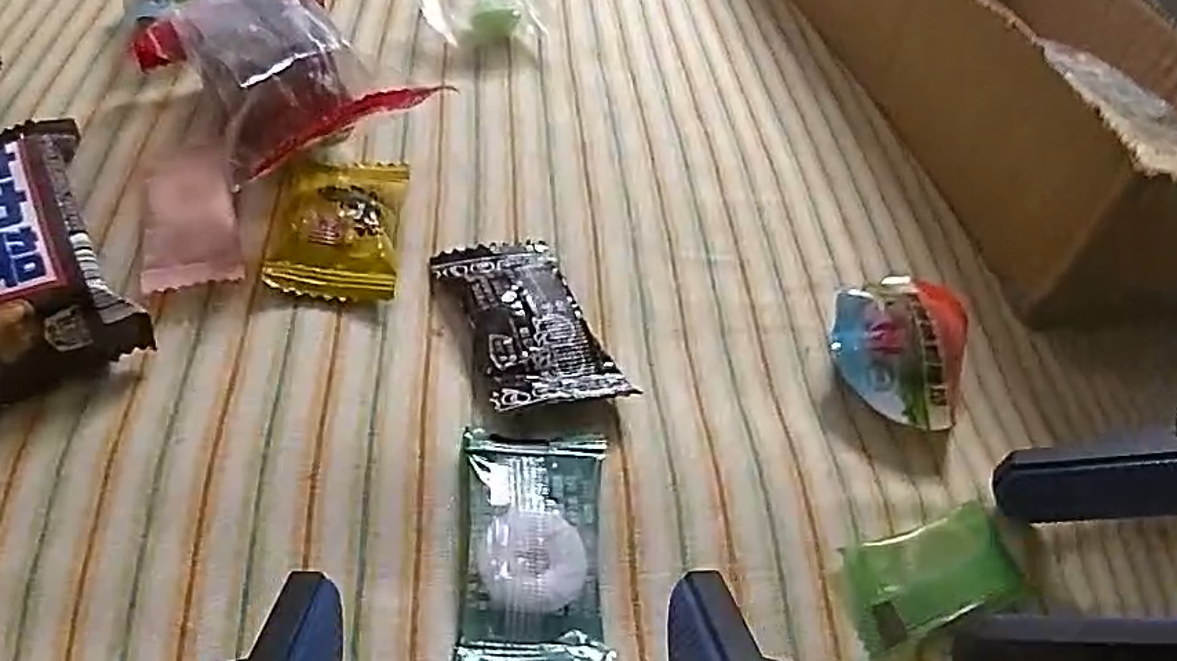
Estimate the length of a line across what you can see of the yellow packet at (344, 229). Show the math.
Real size ~ 2.7 cm
Edges: (272, 223), (395, 234)
Apparent size = sqrt((395 - 272)**2 + (234 - 223)**2) = 123 px
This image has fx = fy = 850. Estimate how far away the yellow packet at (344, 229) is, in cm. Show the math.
Depth = focal length * real size / apparent size = 850 * 2.7 / 123 = 18.7 cm
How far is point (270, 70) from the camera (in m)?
0.18
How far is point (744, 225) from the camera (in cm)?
21.3
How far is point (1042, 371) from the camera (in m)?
0.20
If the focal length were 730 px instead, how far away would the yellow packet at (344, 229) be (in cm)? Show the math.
Depth = focal length * real size / apparent size = 730 * 2.7 / 123 = 16.0 cm
